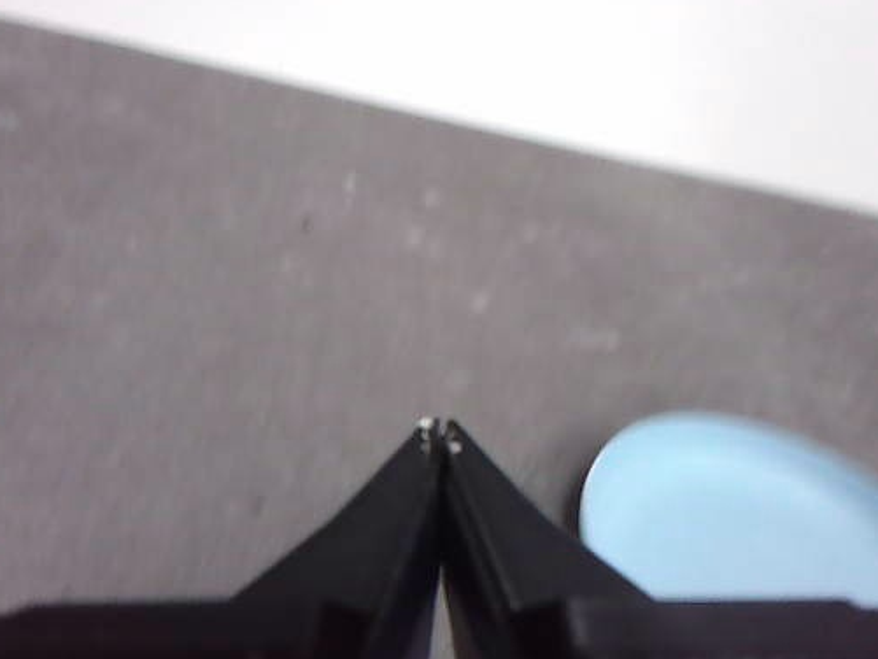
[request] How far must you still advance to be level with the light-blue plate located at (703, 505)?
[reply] 21 centimetres.
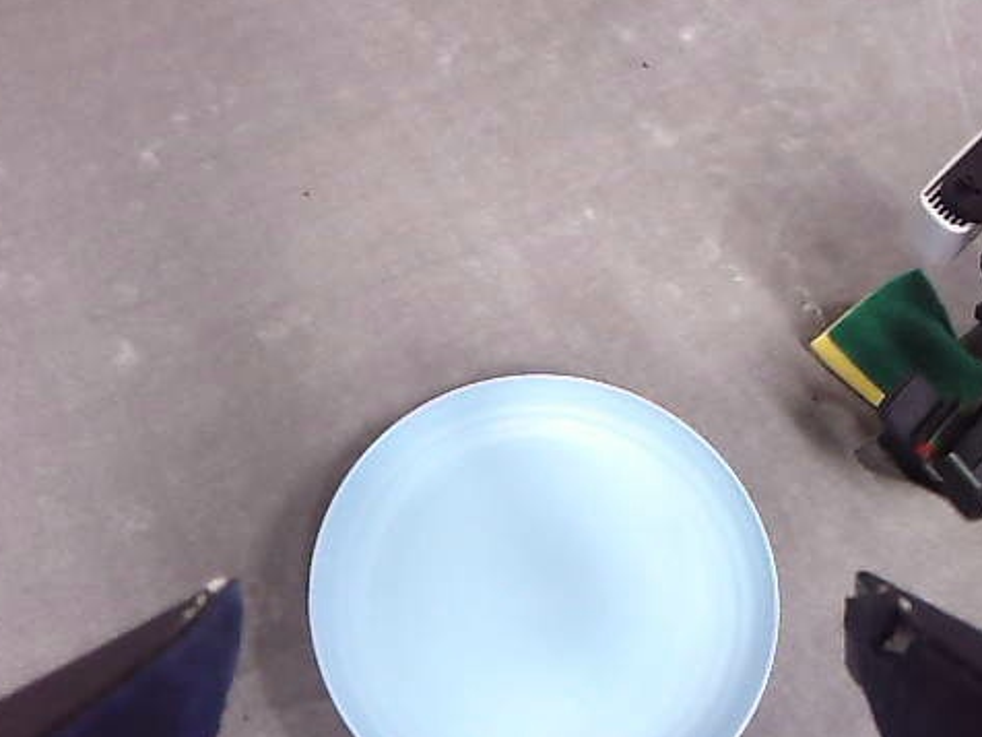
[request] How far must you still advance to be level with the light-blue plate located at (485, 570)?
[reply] 26 centimetres.
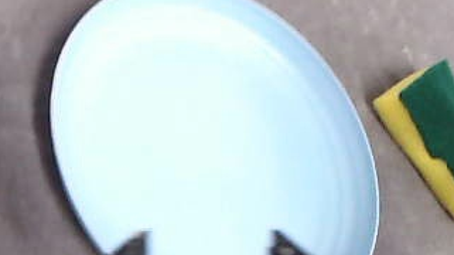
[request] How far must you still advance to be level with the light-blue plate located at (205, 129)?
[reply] 22 centimetres.
